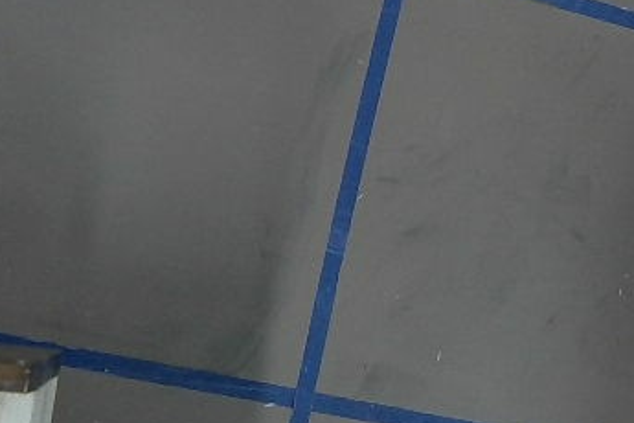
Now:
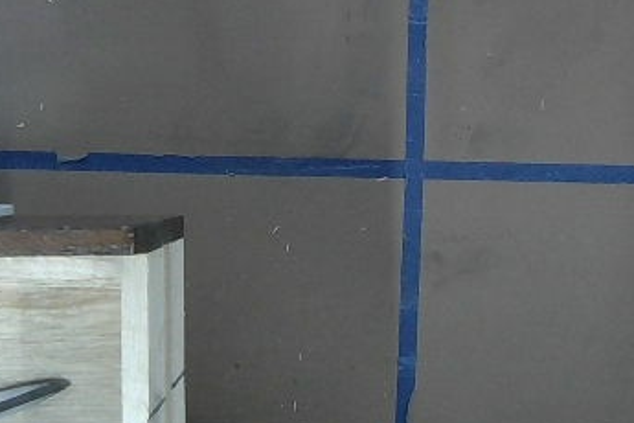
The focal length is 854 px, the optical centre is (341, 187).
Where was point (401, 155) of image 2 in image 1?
[293, 383]
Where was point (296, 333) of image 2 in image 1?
out of view
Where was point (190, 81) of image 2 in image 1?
[88, 267]
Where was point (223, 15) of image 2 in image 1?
[139, 206]
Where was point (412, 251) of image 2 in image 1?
out of view
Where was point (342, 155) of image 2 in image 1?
[233, 373]
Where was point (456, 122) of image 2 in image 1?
[354, 358]
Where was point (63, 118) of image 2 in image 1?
out of view
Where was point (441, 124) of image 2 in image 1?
[339, 358]
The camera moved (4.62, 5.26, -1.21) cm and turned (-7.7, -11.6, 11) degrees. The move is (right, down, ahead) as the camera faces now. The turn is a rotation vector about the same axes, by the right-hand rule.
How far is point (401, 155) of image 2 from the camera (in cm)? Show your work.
Match in image 1: (293, 383)
Lens distortion: small
With the camera's turn undone = (293, 383) rotated by (7.7, 11.6, -11) degrees = (492, 256)
Parallax in y = 256 - 155 = 101 px
Pixels from centre = 256 - 187 = 69 px
Depth = (focal length · move down - pixels from centre · move ahead) / parallax = (854 · 5.26 - 69 · (-1.21)) / 101 = (4492.04 - (-83.49)) / 101 = 4575.53 / 101 = 45.3 cm
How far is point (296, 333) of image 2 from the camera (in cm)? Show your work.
Match in image 1: out of view, so can't triangulate
Estimated depth ≈ 46.0 cm
